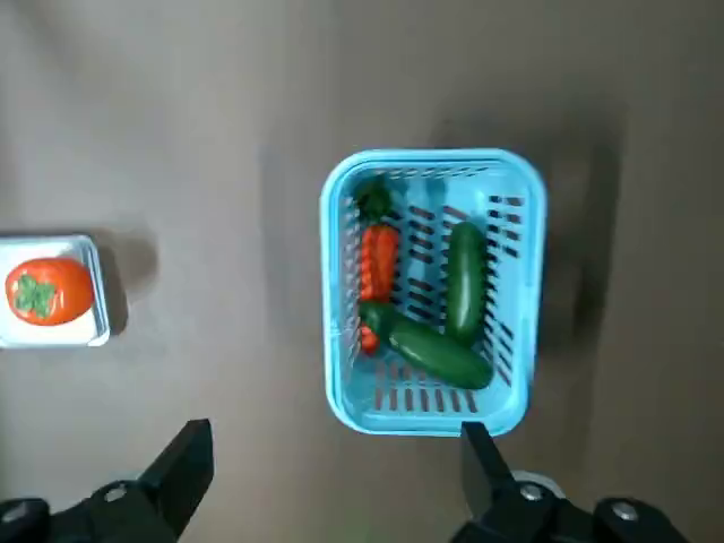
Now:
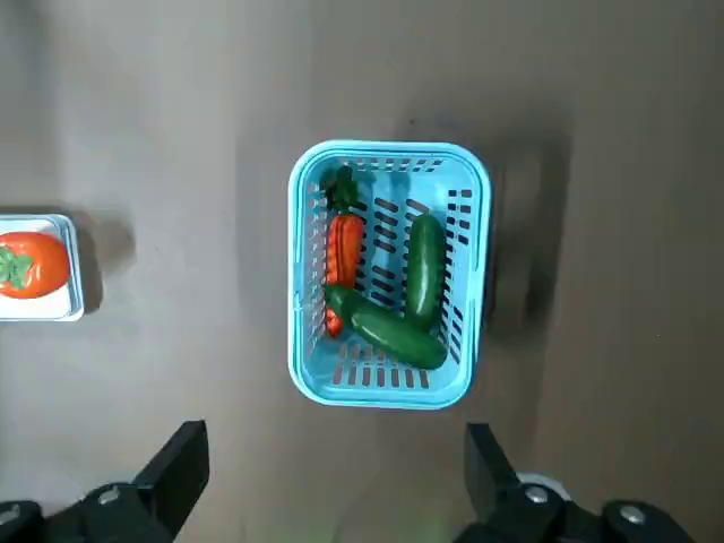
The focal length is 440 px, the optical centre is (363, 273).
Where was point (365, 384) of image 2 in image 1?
[408, 409]
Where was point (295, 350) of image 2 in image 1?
[334, 376]
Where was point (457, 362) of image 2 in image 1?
[508, 384]
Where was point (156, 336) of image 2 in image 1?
[184, 357]
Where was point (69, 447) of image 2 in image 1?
[101, 471]
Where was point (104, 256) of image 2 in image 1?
[128, 276]
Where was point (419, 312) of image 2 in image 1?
[461, 327]
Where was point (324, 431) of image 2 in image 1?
[361, 451]
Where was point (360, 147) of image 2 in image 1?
[397, 158]
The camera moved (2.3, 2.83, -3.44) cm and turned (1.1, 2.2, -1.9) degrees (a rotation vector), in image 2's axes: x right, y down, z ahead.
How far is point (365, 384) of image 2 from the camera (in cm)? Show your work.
Match in image 1: (408, 409)
Lens distortion: small
Without the rotation = (408, 409) rotated by (-1.1, -2.2, 1.9) degrees = (387, 419)
Shift in y = 419 − 384 = 35 px
Pixels from centre = 419 − 273 = 146 px
Depth = (focal length × move down − pixels from centre × move ahead) ÷ shift = (440 × 2.83 − 146 × (-3.44)) ÷ 35 = (1245.2 − (-502.24)) ÷ 35 = 1747.44 ÷ 35 = 49.9 cm
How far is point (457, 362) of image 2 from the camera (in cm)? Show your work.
Match in image 1: (508, 384)
Lens distortion: small
Without the rotation = (508, 384) rotated by (-1.1, -2.2, 1.9) degrees = (486, 396)
Shift in y = 396 − 362 = 34 px
Pixels from centre = 396 − 273 = 123 px
Depth = (focal length × move down − pixels from centre × move ahead) ÷ shift = (440 × 2.83 − 123 × (-3.44)) ÷ 34 = (1245.2 − (-423.12)) ÷ 34 = 1668.32 ÷ 34 = 49.1 cm
